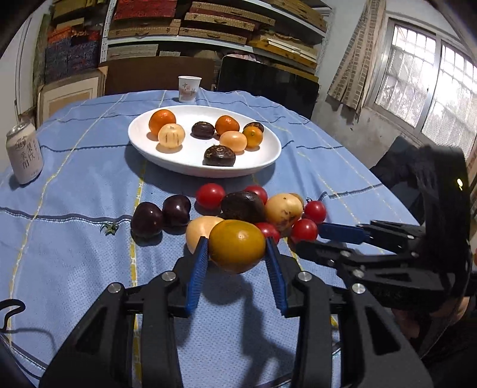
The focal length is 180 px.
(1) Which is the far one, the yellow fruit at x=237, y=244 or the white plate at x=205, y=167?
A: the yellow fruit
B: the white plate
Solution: B
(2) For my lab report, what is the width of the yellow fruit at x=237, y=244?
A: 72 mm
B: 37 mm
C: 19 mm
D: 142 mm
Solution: B
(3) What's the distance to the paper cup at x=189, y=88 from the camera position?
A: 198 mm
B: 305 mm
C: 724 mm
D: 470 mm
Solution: D
